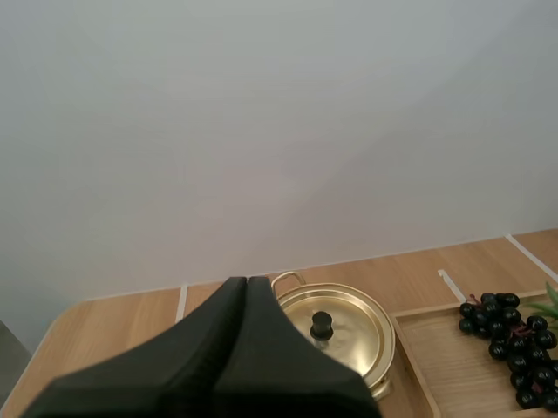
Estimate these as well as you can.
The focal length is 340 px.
Which sits closer to the camera, the surface at <92, 299> or the surface at <100, 178>, in this frame?
surface at <100, 178>

How far is the surface at <100, 178> located from the pot near <336, 326>, in inches? Digits only.
15.1

Quick one: depth of the pot near <336, 326>, in inches? Digits only.
16.5

What's the camera depth reading for the surface at <133, 78>, in inches? Digits only.
16.4

Tell me how far it is between the surface at <133, 78> and the surface at <203, 65>. (Unit: inches) Digits only.
3.5

In this picture, how far from the camera is the surface at <401, 202>, in inches? Digits only.
22.5

Where along the depth axis is the surface at <385, 282>, counting from the camera, in inches? Digits only.
22.6

